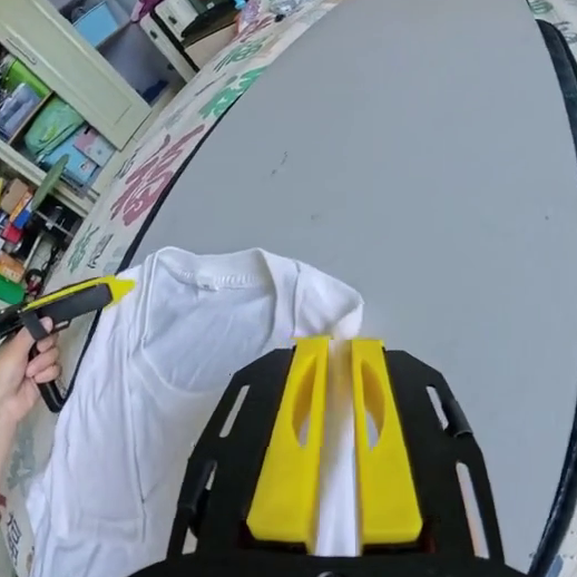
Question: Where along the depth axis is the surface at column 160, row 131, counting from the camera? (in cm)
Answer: 104.5

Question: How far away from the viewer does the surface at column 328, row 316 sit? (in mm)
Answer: 303

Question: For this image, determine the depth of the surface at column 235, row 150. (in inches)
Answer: 23.7

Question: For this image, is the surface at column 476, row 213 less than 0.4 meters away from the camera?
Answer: Yes.

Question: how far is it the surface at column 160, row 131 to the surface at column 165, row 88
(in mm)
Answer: 3069

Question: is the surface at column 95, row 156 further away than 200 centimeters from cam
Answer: Yes.

